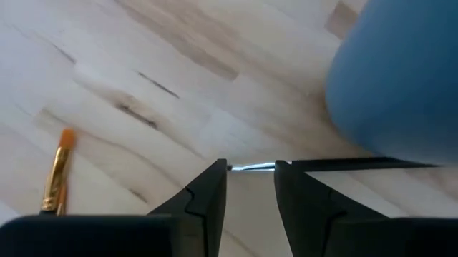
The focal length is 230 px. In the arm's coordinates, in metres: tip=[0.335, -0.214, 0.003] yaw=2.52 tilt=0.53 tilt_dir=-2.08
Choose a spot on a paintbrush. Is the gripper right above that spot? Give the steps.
Paintbrush: pixel (336, 164)
Going straight down, the gripper lands at: (250, 168)
Gap right in the picture ≈ 0.044 m
Gap up in the picture ≈ 0.002 m
Picture right, in the arm's axes = (cos(yaw), sin(yaw)) = (cos(2.52), sin(2.52)) = (-0.813, 0.582)
Picture up, in the arm's axes = (-sin(yaw), cos(yaw)) = (-0.582, -0.813)
Move = gap right × picture right + gap up × picture up = 0.044 × (-0.813, 0.582) + 0.002 × (-0.582, -0.813) = (-0.037, 0.024) m
Target = tip + move = (0.335, -0.214) + (-0.037, 0.024) = (0.298, -0.190) m
Length of the move = √((-0.037)² + 0.024²) = 0.044 m
Lined up (within 0.02 m)? 0.044 ≥ 0.02, so no
